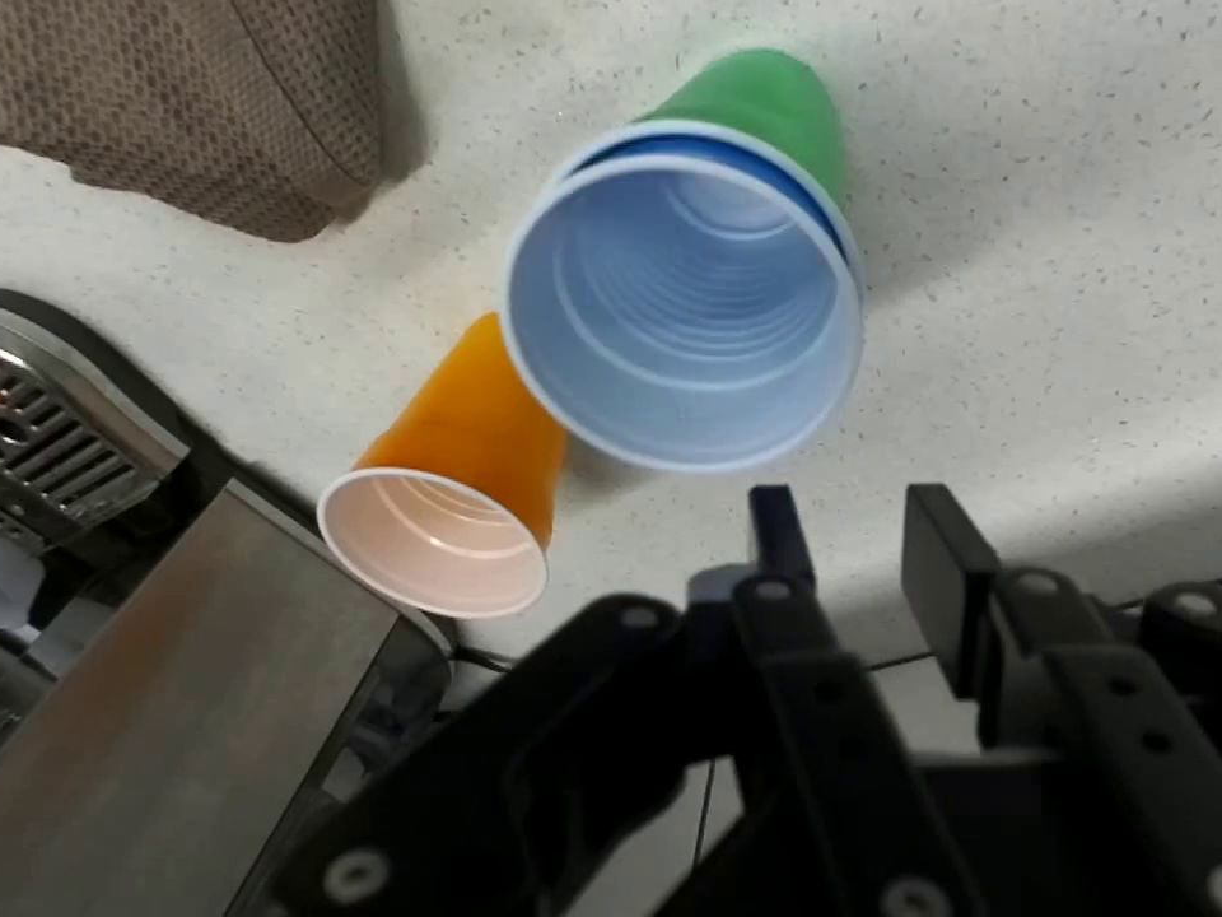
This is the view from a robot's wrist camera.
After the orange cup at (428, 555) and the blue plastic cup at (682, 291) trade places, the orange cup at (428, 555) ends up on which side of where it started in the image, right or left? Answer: right
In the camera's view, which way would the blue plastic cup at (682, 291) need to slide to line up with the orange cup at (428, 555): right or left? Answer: left
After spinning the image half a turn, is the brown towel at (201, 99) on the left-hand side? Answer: no
